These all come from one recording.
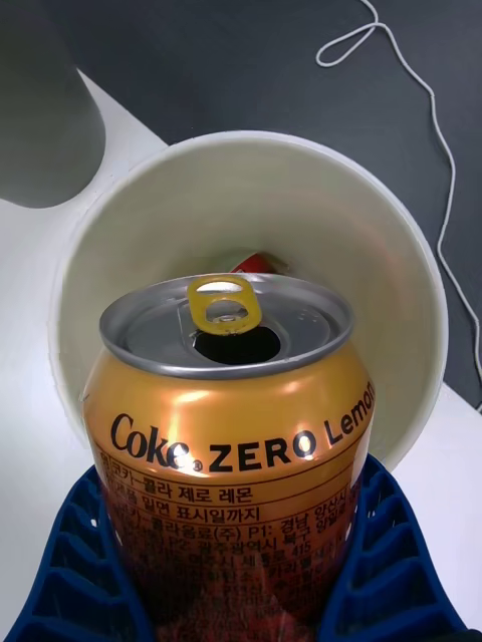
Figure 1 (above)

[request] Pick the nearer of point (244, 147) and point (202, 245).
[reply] point (244, 147)
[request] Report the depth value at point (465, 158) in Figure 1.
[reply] 1063 millimeters
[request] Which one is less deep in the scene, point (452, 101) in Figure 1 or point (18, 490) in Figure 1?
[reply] point (18, 490) in Figure 1
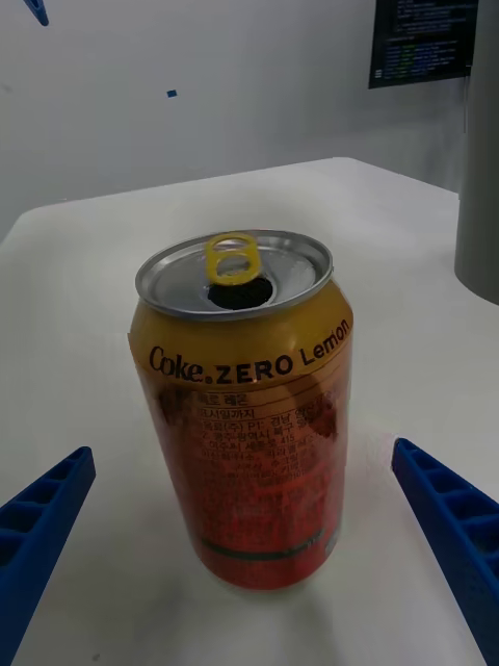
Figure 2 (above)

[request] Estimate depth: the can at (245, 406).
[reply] 100 millimeters
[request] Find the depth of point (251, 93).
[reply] 1381 millimeters
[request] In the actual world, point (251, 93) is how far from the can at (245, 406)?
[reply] 1535 millimeters
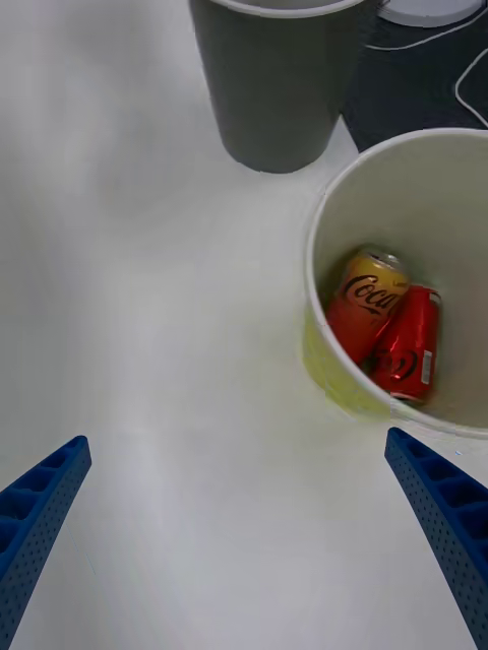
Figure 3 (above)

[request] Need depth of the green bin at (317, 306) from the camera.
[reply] 241 millimeters
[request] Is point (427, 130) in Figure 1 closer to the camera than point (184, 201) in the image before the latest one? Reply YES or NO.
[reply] NO
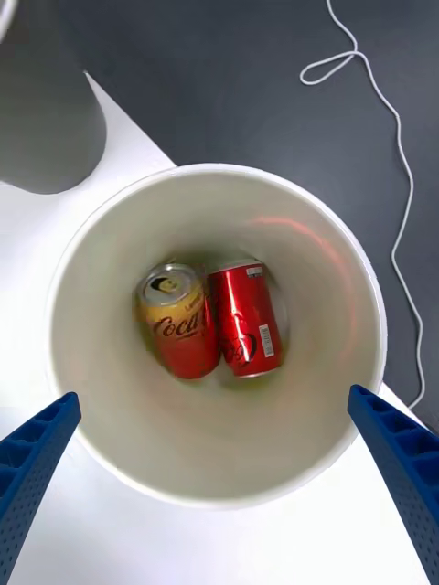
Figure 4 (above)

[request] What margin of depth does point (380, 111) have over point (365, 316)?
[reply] 878 millimeters
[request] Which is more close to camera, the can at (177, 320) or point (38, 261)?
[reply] the can at (177, 320)
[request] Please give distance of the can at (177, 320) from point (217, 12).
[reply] 1237 millimeters
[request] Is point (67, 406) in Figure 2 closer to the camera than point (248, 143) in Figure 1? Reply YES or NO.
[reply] NO
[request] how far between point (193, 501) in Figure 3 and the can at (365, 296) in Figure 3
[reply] 279 millimeters
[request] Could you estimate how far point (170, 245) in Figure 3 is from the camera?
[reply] 518 millimeters
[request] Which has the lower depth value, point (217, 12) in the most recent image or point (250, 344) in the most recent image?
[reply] point (250, 344) in the most recent image
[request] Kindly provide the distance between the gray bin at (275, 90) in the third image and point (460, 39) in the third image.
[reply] 429 millimeters
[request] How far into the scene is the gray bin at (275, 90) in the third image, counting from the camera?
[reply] 396 millimeters
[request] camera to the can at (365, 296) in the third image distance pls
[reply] 349 millimeters
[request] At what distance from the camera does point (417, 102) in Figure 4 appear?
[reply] 1115 millimeters
